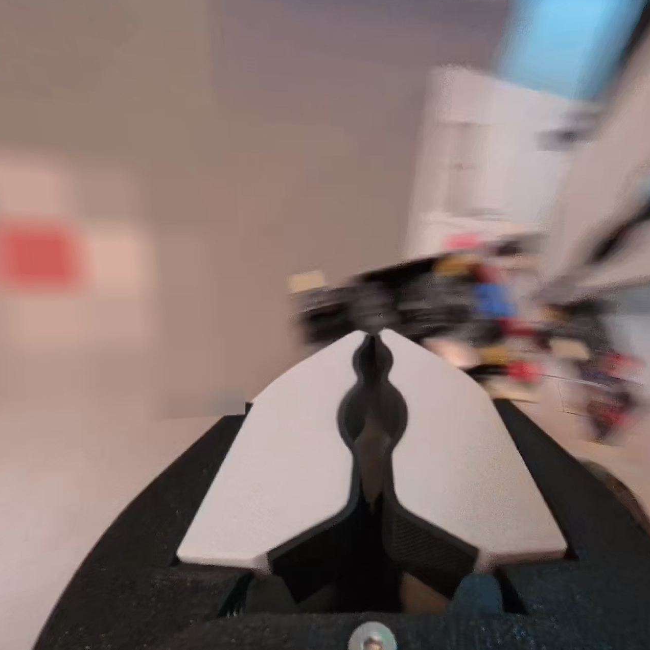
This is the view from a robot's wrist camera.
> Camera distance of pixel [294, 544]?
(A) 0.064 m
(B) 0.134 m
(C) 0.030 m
(A)
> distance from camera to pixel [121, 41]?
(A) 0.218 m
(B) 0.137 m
(A)
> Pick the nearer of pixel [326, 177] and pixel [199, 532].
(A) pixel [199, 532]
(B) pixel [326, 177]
(A)
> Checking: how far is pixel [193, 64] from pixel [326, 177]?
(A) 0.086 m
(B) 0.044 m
(A)
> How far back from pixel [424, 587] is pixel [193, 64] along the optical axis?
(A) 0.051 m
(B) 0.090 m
(B)
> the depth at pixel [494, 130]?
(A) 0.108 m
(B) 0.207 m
(B)
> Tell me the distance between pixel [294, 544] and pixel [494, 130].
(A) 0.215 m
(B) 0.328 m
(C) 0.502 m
(A)
